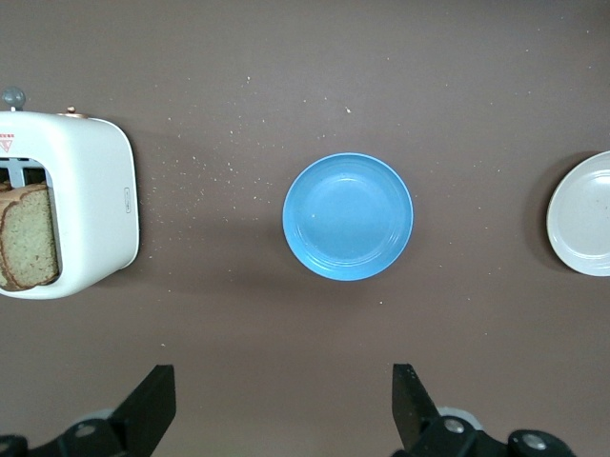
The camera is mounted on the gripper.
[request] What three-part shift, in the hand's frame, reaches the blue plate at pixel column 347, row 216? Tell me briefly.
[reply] Travel 0.071 m right, 0.051 m up and 0.421 m forward.
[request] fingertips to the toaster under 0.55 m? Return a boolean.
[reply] true
